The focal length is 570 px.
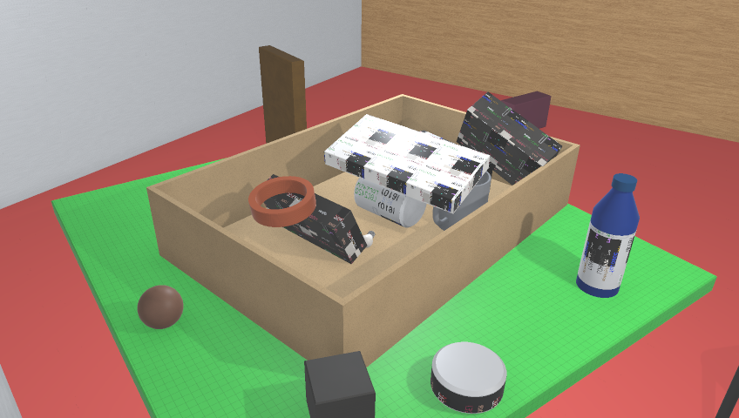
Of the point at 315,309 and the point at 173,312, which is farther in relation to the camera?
the point at 173,312

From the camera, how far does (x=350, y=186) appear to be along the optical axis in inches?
43.70

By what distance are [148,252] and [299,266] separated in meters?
0.244

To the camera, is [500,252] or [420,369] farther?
[500,252]

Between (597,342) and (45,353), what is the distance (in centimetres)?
174.2

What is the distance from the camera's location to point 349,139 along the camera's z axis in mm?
973

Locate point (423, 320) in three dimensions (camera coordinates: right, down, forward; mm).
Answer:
(74, 150, 776)

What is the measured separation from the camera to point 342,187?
1106 mm

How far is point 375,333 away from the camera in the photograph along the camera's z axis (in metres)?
0.688

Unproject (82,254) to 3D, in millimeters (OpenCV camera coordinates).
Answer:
(-450, 72, 900)

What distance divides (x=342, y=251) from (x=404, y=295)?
0.597ft

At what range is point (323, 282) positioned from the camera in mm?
843

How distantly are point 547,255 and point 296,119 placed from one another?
6.922ft

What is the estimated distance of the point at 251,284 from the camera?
28.94 inches

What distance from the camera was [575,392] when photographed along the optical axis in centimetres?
172.9

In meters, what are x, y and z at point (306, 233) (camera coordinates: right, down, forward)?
(-0.101, 0.040, 0.917)

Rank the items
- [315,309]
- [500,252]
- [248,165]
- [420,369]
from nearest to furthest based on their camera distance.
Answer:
[315,309] < [420,369] < [500,252] < [248,165]

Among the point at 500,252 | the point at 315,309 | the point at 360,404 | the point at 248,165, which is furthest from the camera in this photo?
the point at 248,165

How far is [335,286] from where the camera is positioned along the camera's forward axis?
2.737ft

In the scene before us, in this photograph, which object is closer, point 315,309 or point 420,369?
point 315,309

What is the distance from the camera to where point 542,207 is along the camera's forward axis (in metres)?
0.973

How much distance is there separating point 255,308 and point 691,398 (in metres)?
1.533

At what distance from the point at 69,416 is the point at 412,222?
1.256 m
